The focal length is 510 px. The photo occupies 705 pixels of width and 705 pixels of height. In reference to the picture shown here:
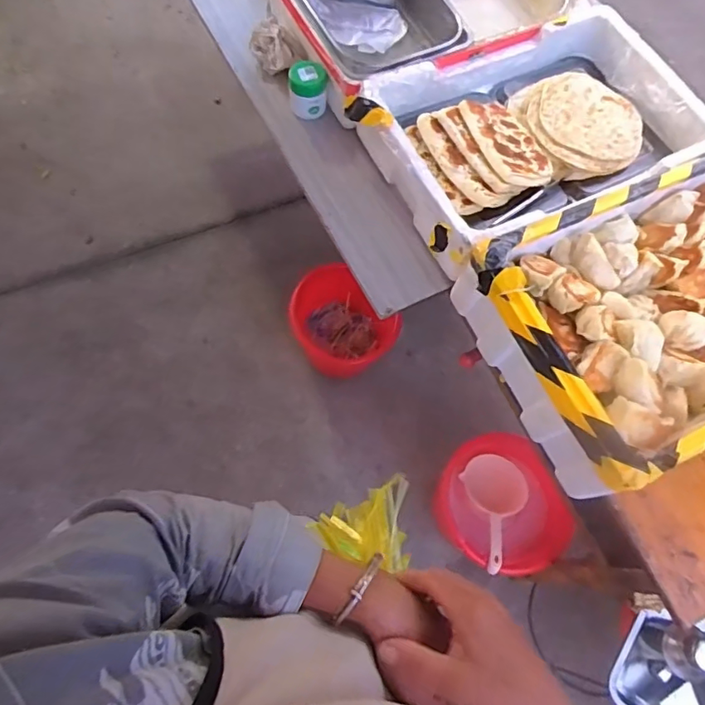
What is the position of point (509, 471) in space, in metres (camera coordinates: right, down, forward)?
(0.396, 0.300, 1.288)

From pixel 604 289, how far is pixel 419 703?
0.685 meters

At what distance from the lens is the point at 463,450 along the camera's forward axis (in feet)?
4.244

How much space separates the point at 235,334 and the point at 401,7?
996 mm

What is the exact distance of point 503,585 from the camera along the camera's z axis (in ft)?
4.605

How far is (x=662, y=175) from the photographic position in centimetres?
90.6

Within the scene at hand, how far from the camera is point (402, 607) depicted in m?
0.412

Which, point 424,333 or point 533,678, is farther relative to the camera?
point 424,333

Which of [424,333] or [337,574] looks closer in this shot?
[337,574]

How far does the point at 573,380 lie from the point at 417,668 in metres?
0.480

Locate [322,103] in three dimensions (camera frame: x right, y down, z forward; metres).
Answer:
(-0.061, -0.504, 1.033)

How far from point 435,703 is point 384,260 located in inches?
27.22

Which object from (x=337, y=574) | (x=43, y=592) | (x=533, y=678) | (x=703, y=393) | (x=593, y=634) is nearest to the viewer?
(x=43, y=592)

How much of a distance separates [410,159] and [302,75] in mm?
313

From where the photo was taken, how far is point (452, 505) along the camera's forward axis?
4.035 feet

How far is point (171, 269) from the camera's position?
5.511 feet

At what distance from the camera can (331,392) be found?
1.503 m

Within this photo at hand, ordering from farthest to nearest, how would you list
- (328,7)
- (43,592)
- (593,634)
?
(593,634), (328,7), (43,592)

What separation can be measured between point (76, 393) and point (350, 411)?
80.0 cm

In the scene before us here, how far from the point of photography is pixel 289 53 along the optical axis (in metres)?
1.093

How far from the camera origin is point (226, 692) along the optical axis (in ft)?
0.875

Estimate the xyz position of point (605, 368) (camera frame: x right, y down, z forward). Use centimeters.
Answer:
(37.7, 2.4, 76.2)

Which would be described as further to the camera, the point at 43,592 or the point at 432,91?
the point at 432,91
